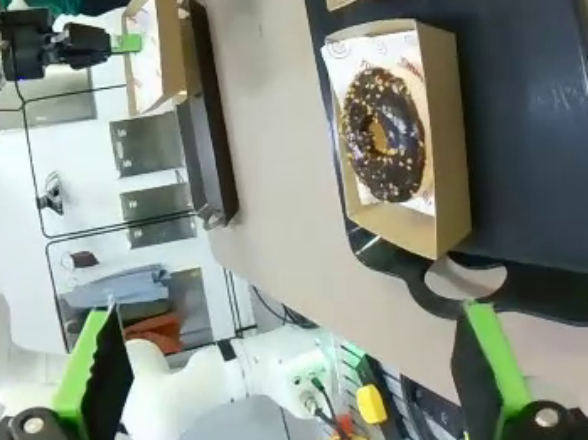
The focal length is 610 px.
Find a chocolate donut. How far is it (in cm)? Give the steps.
Pixel: (381, 123)
Endpoints: (365, 69), (404, 200)
Apparent span = sqrt((404 - 365)**2 + (200 - 69)**2) = 137 px
Real span ~ 8.9 cm
Distance = focal length * real span / apparent span = 610 * 8.9 / 137 = 39.6 cm
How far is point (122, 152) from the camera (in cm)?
423.0
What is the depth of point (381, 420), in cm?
86.1
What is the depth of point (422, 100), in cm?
34.4
